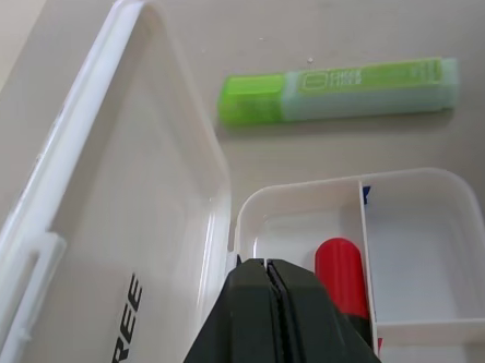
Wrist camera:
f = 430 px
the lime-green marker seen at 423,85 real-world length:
11.8cm
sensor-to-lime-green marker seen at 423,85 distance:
19.6cm
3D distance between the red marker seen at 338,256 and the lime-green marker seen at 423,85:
9.9cm
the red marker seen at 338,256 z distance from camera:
16.0cm
